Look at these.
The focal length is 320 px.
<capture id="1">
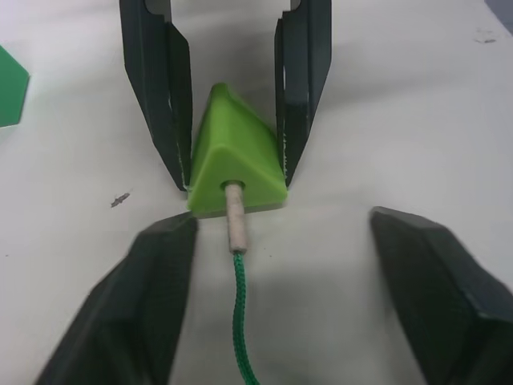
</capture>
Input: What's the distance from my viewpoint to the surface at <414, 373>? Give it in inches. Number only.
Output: 3.0
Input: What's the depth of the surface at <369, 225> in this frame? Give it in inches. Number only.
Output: 4.0
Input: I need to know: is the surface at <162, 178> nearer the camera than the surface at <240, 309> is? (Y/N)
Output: N
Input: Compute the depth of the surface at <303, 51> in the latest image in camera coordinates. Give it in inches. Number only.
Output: 3.5
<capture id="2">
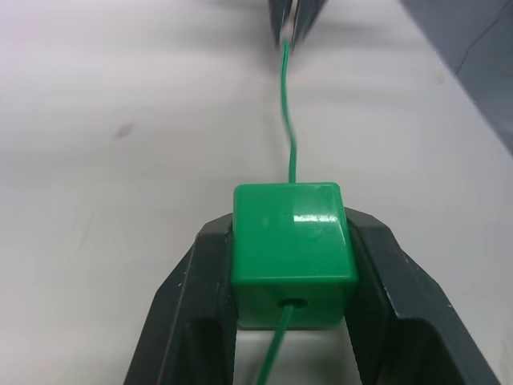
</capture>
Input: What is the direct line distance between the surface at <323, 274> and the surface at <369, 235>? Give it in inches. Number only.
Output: 0.6
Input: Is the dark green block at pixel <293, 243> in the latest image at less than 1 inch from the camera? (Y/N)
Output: N
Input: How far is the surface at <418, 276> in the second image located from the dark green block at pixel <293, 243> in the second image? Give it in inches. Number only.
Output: 1.0
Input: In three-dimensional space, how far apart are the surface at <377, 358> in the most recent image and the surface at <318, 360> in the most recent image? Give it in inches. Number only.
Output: 1.0
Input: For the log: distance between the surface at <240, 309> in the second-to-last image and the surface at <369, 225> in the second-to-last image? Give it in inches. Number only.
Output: 1.9
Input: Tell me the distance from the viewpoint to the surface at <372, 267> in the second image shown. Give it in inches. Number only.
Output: 2.5
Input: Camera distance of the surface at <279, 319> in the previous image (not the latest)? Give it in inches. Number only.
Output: 3.5
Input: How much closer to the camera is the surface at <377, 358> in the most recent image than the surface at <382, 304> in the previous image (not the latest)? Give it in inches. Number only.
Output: 1.0
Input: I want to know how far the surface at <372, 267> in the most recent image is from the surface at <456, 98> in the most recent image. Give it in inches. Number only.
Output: 5.1
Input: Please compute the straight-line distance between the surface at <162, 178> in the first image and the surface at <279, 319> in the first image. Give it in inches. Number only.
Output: 2.5
